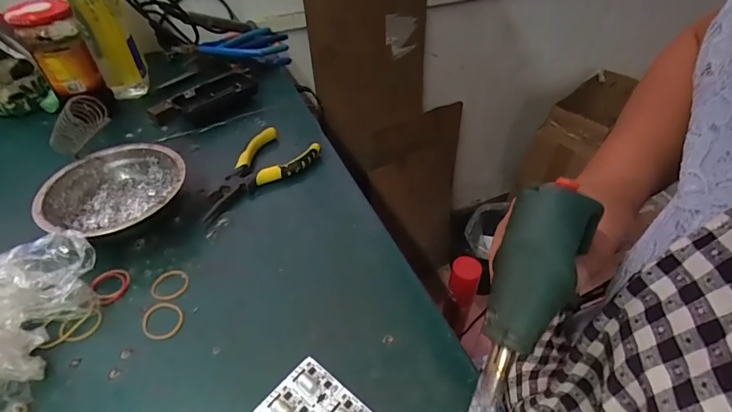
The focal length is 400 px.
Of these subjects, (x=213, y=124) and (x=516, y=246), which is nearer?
(x=516, y=246)

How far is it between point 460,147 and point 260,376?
85.3 centimetres

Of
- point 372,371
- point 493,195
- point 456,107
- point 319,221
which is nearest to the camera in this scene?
point 372,371

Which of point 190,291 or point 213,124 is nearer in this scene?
point 190,291

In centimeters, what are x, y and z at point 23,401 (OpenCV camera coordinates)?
(-23.2, 13.2, 27.0)

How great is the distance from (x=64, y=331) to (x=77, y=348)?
0.020 meters

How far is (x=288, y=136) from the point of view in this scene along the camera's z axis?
48.8 cm

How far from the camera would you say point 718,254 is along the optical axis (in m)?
0.171

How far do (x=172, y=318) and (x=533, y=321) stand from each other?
0.878 ft

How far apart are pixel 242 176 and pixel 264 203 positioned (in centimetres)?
4.0

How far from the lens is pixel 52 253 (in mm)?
313

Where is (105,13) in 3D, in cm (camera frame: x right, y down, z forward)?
(-32.8, -24.3, 50.3)

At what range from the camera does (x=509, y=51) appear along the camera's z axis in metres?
0.838

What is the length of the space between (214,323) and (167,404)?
0.209ft

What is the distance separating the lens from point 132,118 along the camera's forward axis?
52.6 cm

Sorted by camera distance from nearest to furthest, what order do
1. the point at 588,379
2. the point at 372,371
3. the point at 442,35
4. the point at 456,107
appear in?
the point at 588,379 < the point at 372,371 < the point at 442,35 < the point at 456,107

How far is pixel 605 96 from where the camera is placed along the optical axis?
918mm

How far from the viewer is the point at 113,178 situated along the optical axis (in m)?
0.419

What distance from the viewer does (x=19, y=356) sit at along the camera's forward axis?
10.83 inches

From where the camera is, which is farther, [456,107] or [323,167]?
[456,107]

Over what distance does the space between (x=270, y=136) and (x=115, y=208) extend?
0.178 m

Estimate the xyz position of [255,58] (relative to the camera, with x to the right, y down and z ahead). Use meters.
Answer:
(-0.152, -0.203, 0.551)

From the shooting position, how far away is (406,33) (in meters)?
0.696
